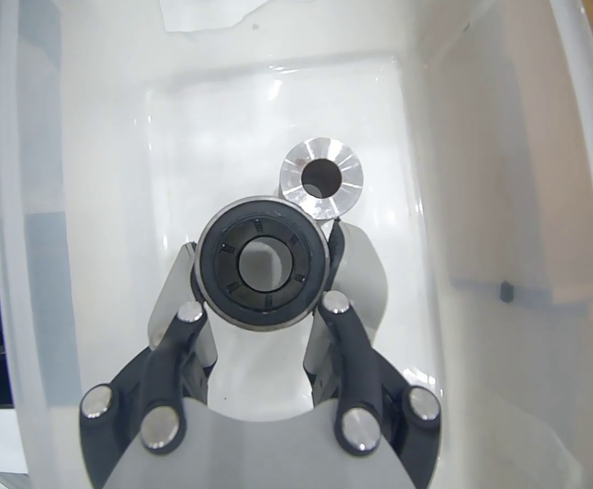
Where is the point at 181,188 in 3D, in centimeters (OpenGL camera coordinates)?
(-7.5, 3.6, -16.6)

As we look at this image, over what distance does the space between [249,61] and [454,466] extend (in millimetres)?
294

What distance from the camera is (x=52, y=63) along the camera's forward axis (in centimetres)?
9.5

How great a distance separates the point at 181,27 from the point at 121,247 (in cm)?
13.2

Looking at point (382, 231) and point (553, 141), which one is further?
point (382, 231)

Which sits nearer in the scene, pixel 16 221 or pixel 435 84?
pixel 16 221

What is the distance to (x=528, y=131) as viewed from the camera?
10.2cm

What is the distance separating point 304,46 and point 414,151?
9.4 cm

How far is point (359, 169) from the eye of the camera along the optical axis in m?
0.122

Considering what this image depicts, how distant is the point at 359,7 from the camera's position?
0.137m

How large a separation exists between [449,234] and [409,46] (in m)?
0.118

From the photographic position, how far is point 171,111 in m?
0.166

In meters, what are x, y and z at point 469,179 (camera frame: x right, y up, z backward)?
(0.086, 0.033, -0.138)

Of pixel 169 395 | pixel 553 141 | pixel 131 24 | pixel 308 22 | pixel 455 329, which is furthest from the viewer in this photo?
pixel 455 329

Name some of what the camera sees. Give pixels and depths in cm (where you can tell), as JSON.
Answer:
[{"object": "silver metal sleeve", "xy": [322, 182], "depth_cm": 12.7}, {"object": "black ring bearing", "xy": [262, 264]}]

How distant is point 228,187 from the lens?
0.168 metres

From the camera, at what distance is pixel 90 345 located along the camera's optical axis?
14.1cm

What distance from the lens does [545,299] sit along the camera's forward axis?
0.105 m
